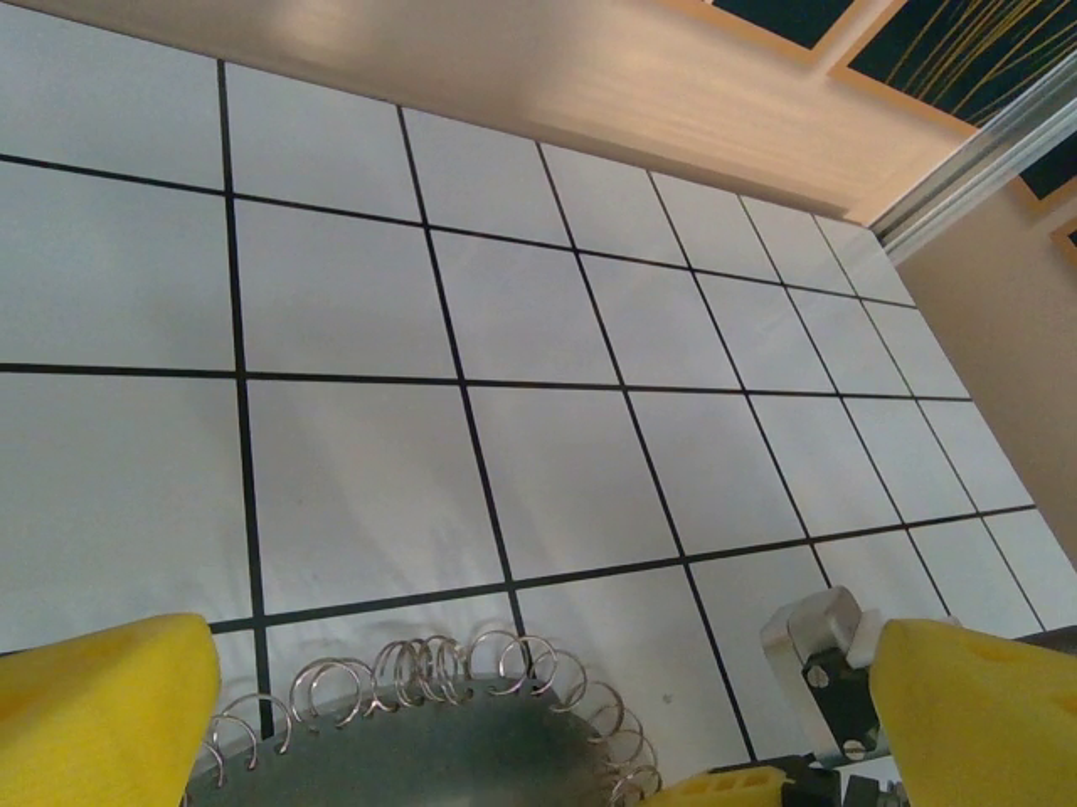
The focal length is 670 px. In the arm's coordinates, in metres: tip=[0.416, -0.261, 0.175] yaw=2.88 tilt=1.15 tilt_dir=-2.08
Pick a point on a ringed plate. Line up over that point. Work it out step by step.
Ringed plate: pixel (387, 757)
Spot straight below the gripper: (295, 778)
Error right in the picture ≈ 0.030 m
Error up in the picture ≈ 0.008 m
Picture right, in the arm's axes = (cos(yaw), sin(yaw)) = (cos(2.88), sin(2.88)) = (-0.966, 0.259)
Picture up, in the arm's axes = (-sin(yaw), cos(yaw)) = (-0.259, -0.966)
Move = error right · picture right + error up · picture up = 0.030 · (-0.966, 0.259) + 0.008 · (-0.259, -0.966) = (-0.031, 0.000) m
New position = tip + move = (0.416, -0.261) + (-0.031, 0.000) = (0.385, -0.261) m
Distance to move = √((-0.031)² + 0.000²) = 0.031 m
Lined up to begin with (within 0.02 m)? 0.031 ≥ 0.02, so no
